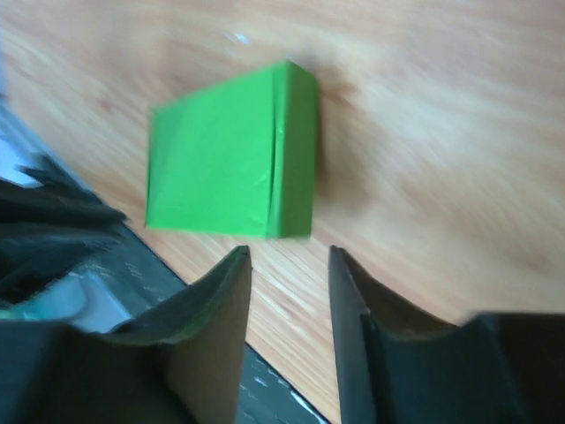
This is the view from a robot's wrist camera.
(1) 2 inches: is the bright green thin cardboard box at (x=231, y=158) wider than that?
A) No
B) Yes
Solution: B
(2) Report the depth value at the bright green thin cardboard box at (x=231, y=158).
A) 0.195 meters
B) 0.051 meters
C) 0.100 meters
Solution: A
